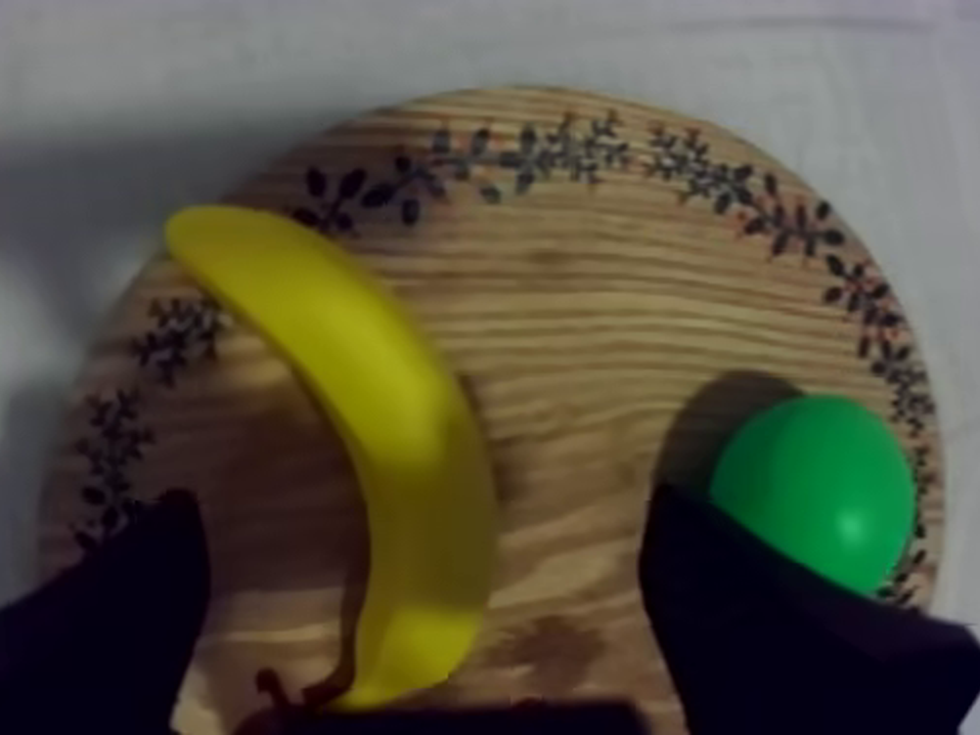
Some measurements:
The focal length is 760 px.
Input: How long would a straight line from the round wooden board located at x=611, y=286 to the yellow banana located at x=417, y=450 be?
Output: 3.5 inches
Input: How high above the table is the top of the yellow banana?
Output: 1.7 inches
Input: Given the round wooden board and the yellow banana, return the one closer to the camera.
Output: the yellow banana
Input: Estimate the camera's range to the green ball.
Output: 7.3 inches
